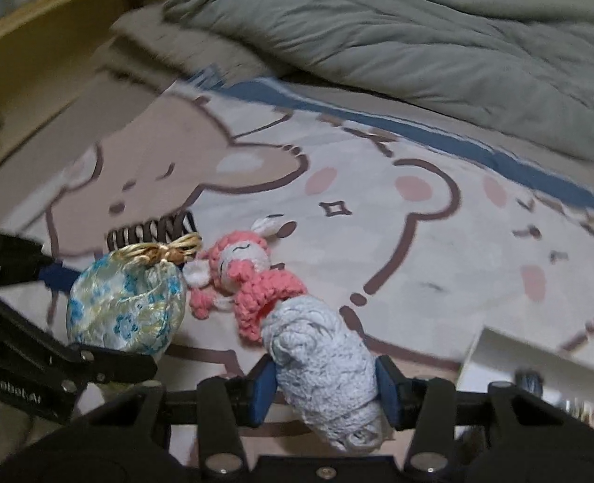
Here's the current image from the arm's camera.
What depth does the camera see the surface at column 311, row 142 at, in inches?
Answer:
approx. 17.7 in
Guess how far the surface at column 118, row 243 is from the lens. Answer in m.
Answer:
approx. 0.296 m
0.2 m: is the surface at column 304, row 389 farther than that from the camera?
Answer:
no
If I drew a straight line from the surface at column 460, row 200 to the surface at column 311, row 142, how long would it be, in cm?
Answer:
approx. 20.3 cm
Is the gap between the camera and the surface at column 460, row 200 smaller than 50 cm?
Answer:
yes
